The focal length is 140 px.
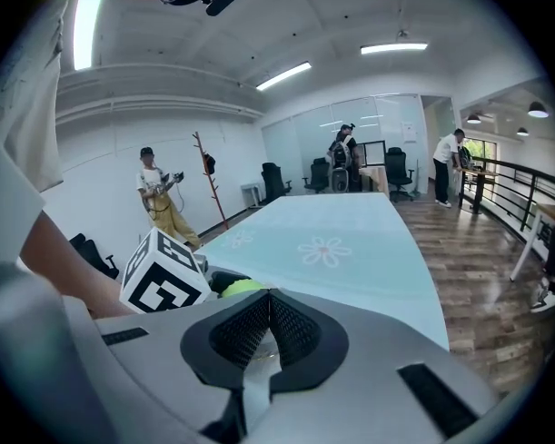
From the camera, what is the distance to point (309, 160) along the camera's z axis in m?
3.297

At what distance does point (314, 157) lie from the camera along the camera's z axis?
3203mm

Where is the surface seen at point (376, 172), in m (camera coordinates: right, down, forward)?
(1.734, -0.852, 2.041)

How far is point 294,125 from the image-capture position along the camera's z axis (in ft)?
10.057

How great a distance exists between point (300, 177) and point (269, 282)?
11.833ft

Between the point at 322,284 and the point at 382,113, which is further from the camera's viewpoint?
the point at 382,113

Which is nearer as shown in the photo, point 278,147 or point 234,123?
point 234,123

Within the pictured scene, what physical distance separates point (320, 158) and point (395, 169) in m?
1.705

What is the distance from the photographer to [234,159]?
3.099 metres

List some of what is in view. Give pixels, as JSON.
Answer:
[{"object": "cabbage", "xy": [238, 286]}]

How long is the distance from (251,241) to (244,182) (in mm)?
3169

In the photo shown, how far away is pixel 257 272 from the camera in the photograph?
0.369 metres

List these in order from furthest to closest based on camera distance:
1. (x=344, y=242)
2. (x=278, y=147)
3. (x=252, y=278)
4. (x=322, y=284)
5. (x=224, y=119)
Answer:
(x=278, y=147) → (x=224, y=119) → (x=344, y=242) → (x=252, y=278) → (x=322, y=284)

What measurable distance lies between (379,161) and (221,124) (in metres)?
3.386

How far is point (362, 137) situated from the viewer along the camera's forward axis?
2.490 metres

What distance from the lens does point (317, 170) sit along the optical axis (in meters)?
3.111

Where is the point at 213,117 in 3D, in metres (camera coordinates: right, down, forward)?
(-1.436, -2.385, 2.505)

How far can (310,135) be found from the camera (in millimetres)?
3011
